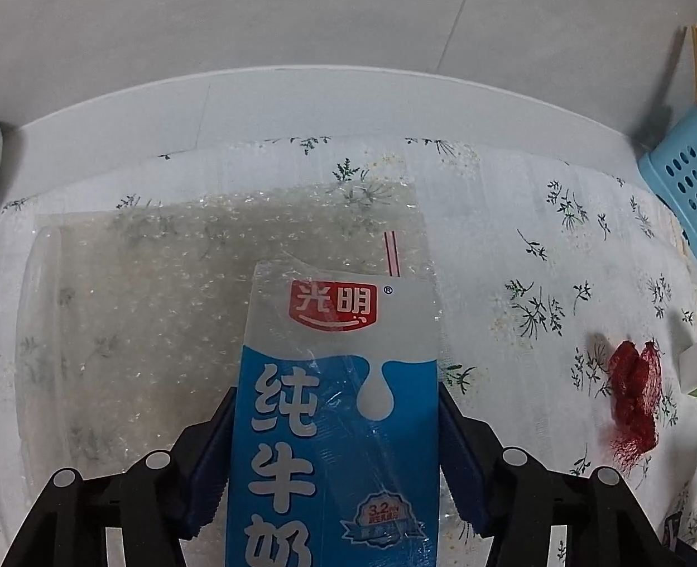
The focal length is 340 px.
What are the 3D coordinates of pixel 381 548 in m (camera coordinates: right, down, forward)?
(0.010, 0.073, 0.075)

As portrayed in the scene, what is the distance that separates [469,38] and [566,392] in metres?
0.28

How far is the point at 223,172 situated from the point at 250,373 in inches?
4.90

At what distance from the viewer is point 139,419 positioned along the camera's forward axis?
12.6 cm

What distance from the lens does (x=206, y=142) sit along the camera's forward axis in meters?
0.20

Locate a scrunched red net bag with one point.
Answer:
(633,399)

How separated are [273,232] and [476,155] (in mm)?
142

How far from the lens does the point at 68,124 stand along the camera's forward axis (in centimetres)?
19.4

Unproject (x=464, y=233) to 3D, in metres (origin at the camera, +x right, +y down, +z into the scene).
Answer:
(0.066, -0.029, 0.189)

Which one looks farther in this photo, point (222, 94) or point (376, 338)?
point (222, 94)

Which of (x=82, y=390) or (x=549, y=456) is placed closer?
(x=82, y=390)

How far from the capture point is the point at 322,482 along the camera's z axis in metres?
0.08

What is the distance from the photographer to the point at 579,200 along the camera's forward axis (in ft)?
0.72

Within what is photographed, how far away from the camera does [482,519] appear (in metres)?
0.06

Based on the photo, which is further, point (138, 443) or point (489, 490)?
point (138, 443)

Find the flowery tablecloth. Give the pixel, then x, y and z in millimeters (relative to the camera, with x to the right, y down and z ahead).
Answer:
(522, 234), at (111, -33, 198)

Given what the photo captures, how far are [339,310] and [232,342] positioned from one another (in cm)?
6.5

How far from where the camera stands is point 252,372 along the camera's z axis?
0.10 metres

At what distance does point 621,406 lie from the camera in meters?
0.16
